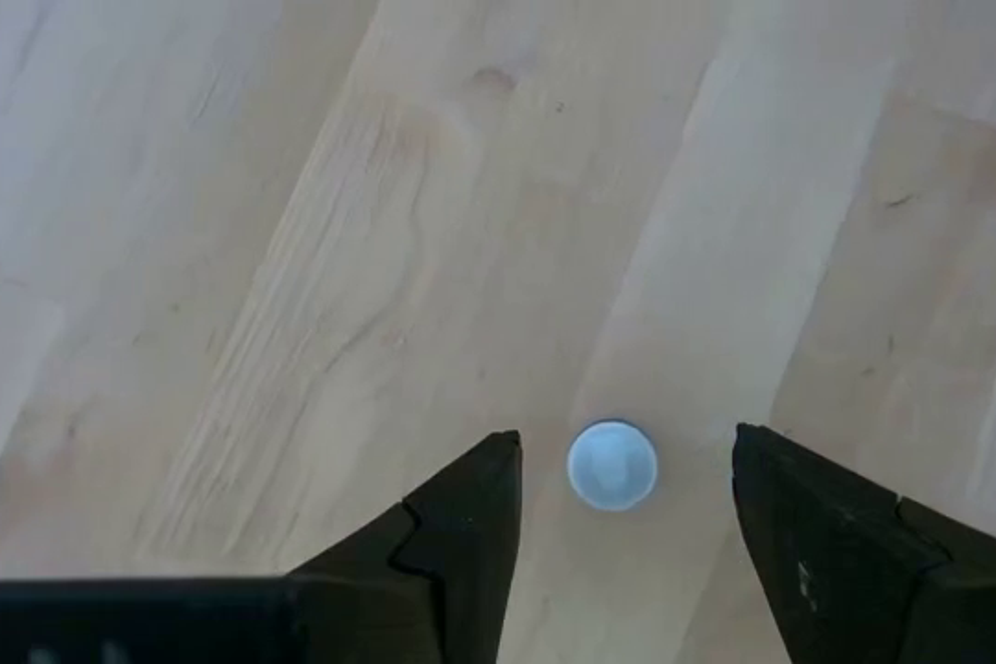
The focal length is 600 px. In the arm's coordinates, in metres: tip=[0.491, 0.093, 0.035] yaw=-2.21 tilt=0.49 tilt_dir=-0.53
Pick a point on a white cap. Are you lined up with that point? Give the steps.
White cap: at (613, 458)
Going straight down, the gripper lands at: (619, 438)
Error right in the image: about -0.001 m
Error up in the image: about -0.005 m
Image right, in the arm's axes = (cos(yaw), sin(yaw)) = (cos(-2.21), sin(-2.21)) = (-0.597, -0.803)
Image up, in the arm's axes = (-sin(yaw), cos(yaw)) = (0.803, -0.597)
Move = error right * image right + error up * image up = -0.001 * (-0.597, -0.803) + (-0.005) * (0.803, -0.597) = (-0.003, 0.004) m
Target = tip + move = (0.491, 0.093) + (-0.003, 0.004) = (0.488, 0.097) m
Distance to move = sqrt((-0.003)^2 + 0.004^2) = 0.005 m
Lined up (within 0.02 m)? 0.005 < 0.02, so yes
